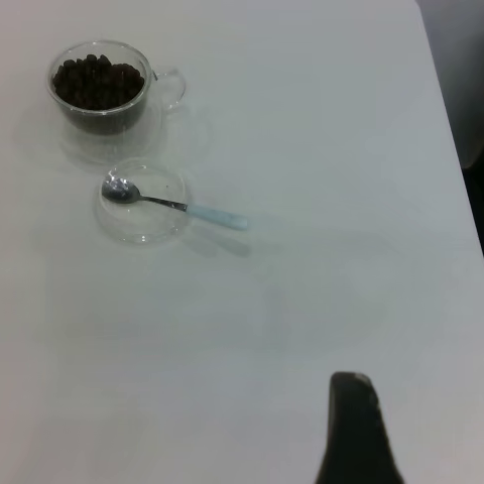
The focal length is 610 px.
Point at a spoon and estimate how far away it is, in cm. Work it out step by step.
Position in the image: (120, 191)
Opposite edges: (102, 184), (242, 229)
Size in pixels = √((242 − 102)² + (229 − 184)²) = 147 px
Physical size ≈ 13.2 cm
Distance from the camera = focal length × physical size / size in pixels = 610 × 13.2 / 147 = 54.8 cm
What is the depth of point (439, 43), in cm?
90.8
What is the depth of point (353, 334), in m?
0.499
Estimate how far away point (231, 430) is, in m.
0.455
